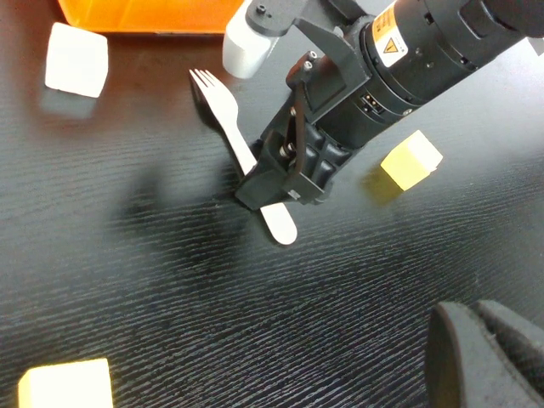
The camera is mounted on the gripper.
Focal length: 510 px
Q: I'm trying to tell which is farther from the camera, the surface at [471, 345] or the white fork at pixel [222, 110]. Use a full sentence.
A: As for the surface at [471, 345] and the white fork at pixel [222, 110], the farther away is the white fork at pixel [222, 110].
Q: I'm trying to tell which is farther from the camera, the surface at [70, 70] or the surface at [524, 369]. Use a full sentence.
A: As for the surface at [70, 70] and the surface at [524, 369], the farther away is the surface at [70, 70].
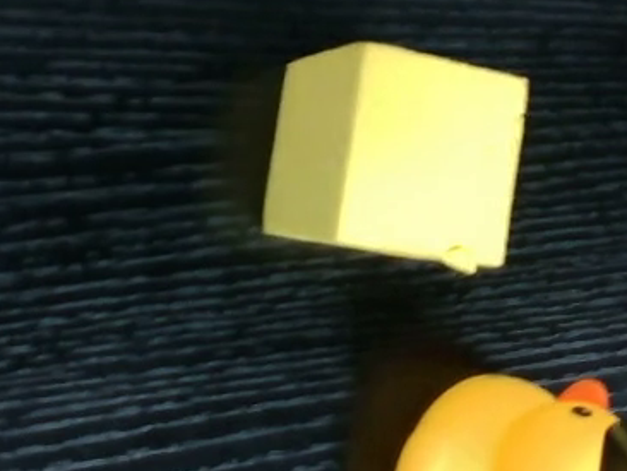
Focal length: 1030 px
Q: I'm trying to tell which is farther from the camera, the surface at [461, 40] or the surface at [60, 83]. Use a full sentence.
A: As for the surface at [461, 40] and the surface at [60, 83], the farther away is the surface at [461, 40].
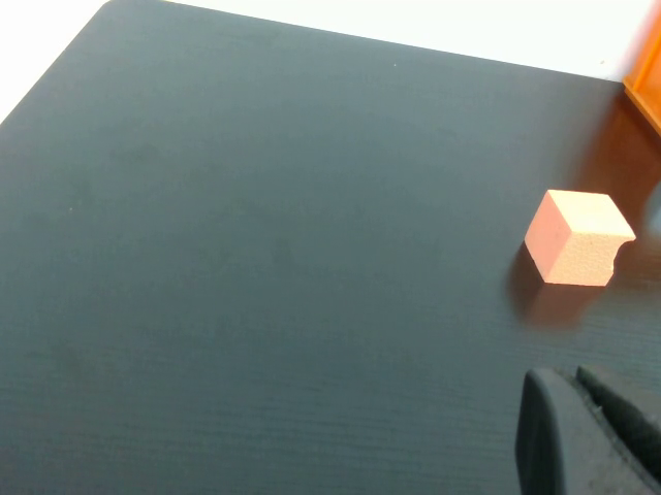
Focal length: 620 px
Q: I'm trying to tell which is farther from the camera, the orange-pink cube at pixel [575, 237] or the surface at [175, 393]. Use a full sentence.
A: As for the orange-pink cube at pixel [575, 237] and the surface at [175, 393], the farther away is the orange-pink cube at pixel [575, 237].
